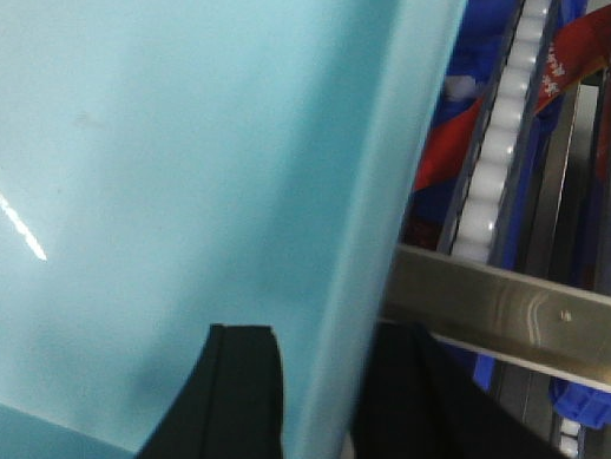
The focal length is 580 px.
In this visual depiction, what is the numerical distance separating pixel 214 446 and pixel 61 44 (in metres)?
0.170

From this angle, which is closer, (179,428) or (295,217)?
(179,428)

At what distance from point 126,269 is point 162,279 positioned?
0.013m

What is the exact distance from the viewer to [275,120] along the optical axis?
7.39 inches

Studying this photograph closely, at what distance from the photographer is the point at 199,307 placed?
18.4 centimetres

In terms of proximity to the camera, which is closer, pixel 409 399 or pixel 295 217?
pixel 409 399

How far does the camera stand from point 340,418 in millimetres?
93

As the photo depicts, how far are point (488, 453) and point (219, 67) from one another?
153 mm

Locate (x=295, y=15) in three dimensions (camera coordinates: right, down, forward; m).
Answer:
(-0.003, -0.070, 0.189)

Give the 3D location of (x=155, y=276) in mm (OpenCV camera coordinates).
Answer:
(-48, 15, 187)

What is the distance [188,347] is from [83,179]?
0.067 metres

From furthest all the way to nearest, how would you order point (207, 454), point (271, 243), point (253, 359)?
1. point (271, 243)
2. point (253, 359)
3. point (207, 454)

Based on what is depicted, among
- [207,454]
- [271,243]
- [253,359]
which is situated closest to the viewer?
[207,454]

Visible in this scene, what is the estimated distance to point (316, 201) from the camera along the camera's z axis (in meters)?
0.186

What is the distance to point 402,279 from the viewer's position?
34.1 centimetres

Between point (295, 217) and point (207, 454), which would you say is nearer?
point (207, 454)

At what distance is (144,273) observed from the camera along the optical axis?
188 millimetres

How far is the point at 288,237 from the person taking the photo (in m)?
0.184

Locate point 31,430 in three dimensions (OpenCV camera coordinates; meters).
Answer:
(-0.087, 0.064, 0.190)

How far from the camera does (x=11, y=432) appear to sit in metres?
0.189

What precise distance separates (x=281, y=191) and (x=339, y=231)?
2.3cm

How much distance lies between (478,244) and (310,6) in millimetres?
247

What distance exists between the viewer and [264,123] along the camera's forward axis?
18.8cm
